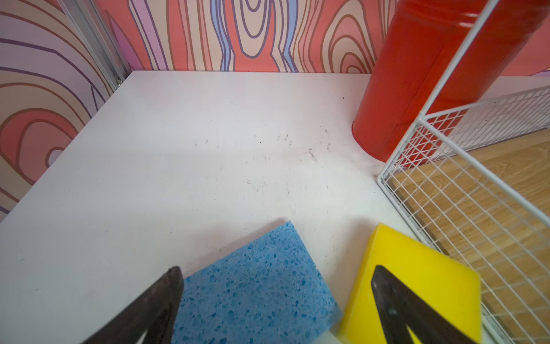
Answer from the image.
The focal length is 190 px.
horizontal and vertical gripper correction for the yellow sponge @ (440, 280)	right 12 cm; down 4 cm
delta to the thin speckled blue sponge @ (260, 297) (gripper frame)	left 1 cm; down 6 cm; forward 3 cm
